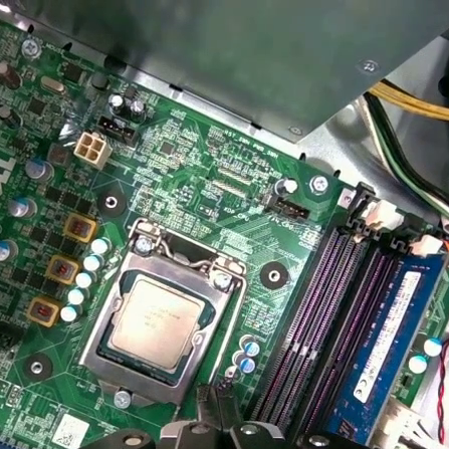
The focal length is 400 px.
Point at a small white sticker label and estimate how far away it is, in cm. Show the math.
Location: (68, 436)
Edges: (63, 447), (77, 418)
Size in pixels = sqrt((77 - 63)^2 + (447 - 418)^2) = 32 px
Real size ≈ 1.4 cm
Depth = focal length * real size / size in pixels = 400 * 1.4 / 32 = 17.5 cm
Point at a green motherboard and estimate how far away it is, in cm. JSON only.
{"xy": [189, 175], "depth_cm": 16.8}
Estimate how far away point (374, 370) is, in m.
0.150
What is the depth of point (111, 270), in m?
0.165
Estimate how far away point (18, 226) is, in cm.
16.4
